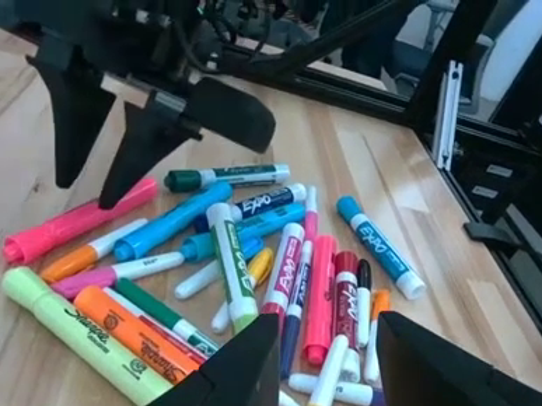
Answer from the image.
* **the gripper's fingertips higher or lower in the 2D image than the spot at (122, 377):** Higher
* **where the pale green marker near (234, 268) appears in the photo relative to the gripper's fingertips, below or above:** Above
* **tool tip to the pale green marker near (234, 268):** 7.3 in
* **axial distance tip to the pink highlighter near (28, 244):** 6.1 in
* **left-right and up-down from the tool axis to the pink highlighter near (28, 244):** Left 6.5 in and down 1.1 in
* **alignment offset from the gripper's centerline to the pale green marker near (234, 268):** Left 1.8 in and down 2.0 in
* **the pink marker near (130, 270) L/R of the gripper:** Left
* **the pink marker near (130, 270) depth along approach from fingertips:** 6.6 in
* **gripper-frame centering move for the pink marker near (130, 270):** Left 4.4 in and down 2.0 in
